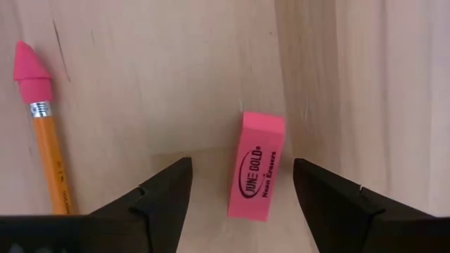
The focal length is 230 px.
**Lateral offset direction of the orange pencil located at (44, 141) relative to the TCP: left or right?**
left

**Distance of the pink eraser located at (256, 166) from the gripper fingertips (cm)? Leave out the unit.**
1.2

